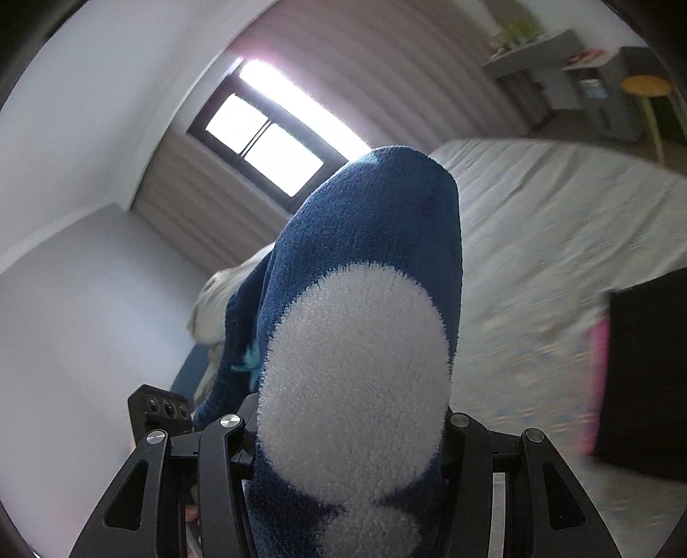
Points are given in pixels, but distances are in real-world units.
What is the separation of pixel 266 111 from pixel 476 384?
8.012 feet

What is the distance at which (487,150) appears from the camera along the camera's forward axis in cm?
69.5

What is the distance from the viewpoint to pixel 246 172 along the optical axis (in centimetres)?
204.5

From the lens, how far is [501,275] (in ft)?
1.259

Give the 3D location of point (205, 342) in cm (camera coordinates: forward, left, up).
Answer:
(102.3, 60.1, -18.2)

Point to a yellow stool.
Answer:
[648, 90]

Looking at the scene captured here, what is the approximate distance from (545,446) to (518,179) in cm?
63.5

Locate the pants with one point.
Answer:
(369, 240)

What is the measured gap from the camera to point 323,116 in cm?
177.3

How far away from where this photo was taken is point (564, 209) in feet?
1.067

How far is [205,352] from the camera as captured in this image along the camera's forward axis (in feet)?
4.992

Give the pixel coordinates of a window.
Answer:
[262,142]

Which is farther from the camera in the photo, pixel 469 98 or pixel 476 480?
pixel 469 98

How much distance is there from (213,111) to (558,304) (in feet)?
8.918

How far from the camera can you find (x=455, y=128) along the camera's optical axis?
1682 mm

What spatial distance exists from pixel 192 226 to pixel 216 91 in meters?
1.334

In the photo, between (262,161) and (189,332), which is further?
(262,161)

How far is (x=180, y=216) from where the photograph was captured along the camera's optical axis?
2.055 m

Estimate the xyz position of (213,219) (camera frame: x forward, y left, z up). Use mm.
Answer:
(2088, 1178, 722)

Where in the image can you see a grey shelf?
(541, 50)

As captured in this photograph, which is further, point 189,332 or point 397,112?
point 397,112
